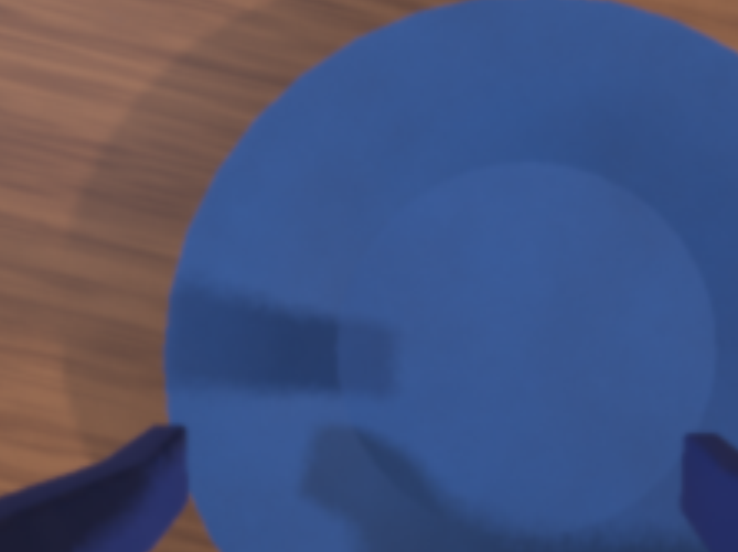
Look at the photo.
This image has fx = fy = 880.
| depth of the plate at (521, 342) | 186mm. |
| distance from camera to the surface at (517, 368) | 187mm. |
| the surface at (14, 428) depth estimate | 202mm. |
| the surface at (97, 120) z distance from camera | 192mm. |
